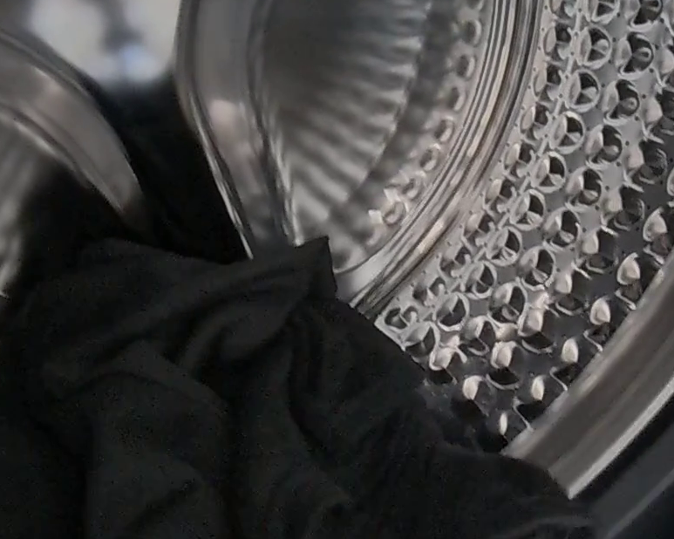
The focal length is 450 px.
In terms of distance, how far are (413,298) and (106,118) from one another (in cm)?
22.1

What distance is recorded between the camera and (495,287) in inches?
10.70

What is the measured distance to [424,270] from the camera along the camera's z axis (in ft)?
1.029

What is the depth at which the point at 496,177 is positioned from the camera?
28.1 cm

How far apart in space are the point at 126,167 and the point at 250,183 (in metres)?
0.067

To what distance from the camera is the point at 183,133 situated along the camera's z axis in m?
0.220

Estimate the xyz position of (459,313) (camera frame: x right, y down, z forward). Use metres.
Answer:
(0.080, 0.028, 0.289)

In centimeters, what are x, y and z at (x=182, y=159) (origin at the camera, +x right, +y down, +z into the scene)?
(-8.0, -5.8, 22.8)

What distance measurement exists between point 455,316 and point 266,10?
0.701 ft

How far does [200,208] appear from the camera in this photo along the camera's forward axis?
0.246 m

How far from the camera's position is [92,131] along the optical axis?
0.209m

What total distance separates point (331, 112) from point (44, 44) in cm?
16.4

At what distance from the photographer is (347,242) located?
12.40 inches

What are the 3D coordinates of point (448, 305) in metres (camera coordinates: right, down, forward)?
(0.075, 0.024, 0.297)

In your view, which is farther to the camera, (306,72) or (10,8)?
(306,72)

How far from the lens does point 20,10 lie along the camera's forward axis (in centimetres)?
16.6

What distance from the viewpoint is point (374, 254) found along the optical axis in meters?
0.320

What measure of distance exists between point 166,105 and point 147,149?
1.01 inches
